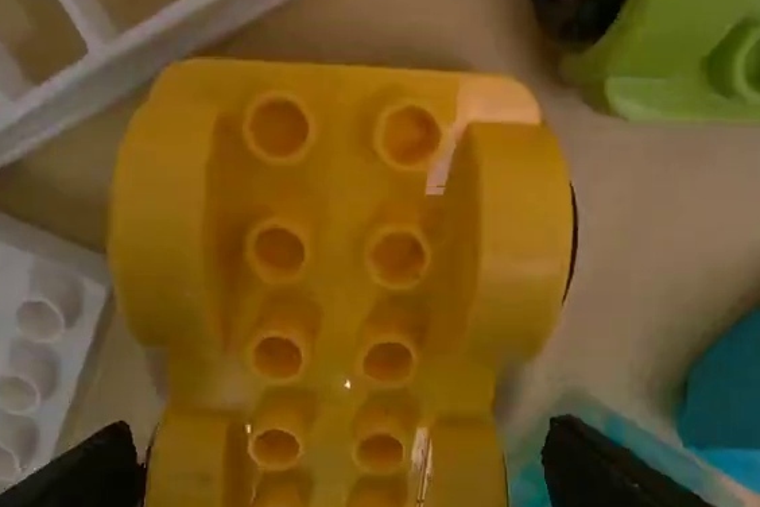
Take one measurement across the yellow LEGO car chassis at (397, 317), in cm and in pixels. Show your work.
Real span ≈ 5.7 cm
Opposite edges: (125, 317), (557, 317)
Span in pixels = 557 - 125 = 432 px
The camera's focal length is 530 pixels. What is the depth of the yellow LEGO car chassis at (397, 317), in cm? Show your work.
Distance from the camera = focal length × real span / span in pixels = 530 × 5.7 / 432 = 7.0 cm
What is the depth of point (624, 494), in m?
0.069
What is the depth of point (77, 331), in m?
0.098
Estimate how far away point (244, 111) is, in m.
0.069
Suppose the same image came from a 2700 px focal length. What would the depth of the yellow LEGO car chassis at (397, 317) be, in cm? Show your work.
Distance from the camera = focal length × real span / span in pixels = 2700 × 5.7 / 432 = 35.6 cm
